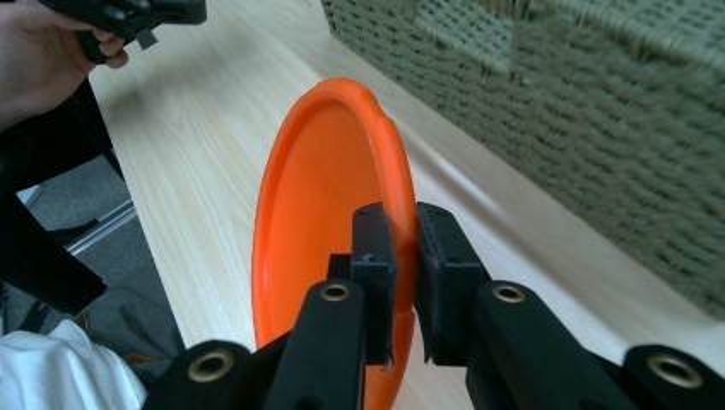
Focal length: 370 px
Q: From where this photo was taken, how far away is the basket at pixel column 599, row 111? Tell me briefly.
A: Around 6.6 inches.
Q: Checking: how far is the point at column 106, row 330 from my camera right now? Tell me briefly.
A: Estimated at 14.4 inches.
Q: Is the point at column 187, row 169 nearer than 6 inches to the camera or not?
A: No
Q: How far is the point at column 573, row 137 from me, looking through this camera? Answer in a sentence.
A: It's about 7.5 inches away.
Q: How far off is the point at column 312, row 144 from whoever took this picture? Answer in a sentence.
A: Its depth is about 8.0 inches.
